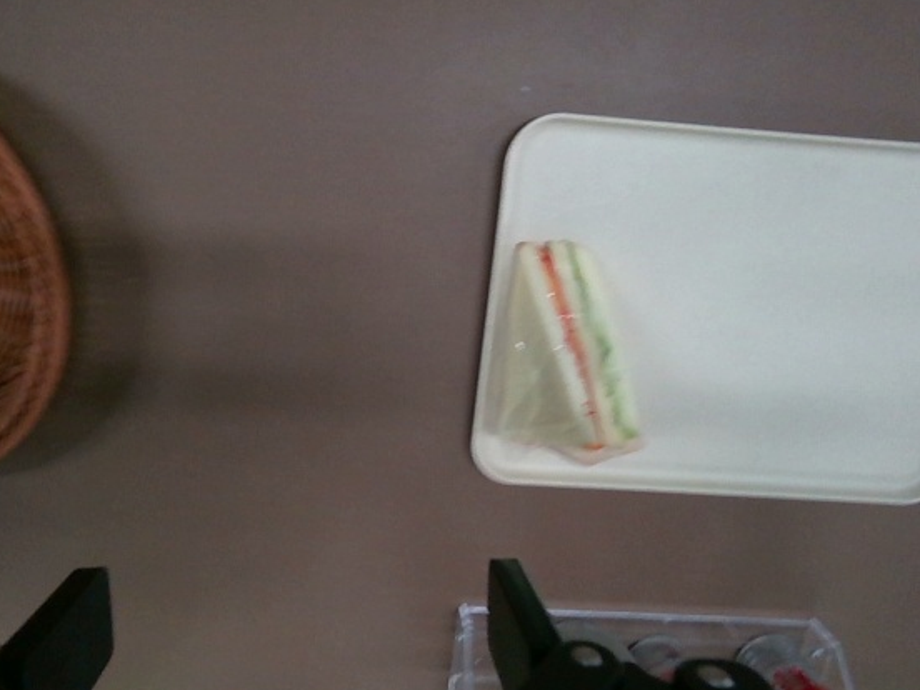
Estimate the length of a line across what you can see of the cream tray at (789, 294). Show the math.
True size: about 26.8 cm
Edges: (695, 492), (713, 129)
Size in the image = sqrt((713 - 695)^2 + (492 - 129)^2) = 363 px
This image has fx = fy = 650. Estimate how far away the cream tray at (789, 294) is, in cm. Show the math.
Distance from the camera = focal length * true size / size in the image = 650 * 26.8 / 363 = 48.0 cm
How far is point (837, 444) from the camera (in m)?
0.49
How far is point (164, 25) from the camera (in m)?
0.40
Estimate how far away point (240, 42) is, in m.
0.41
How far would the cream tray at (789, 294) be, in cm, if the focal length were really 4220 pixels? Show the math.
Distance from the camera = focal length * true size / size in the image = 4220 * 26.8 / 363 = 311.6 cm
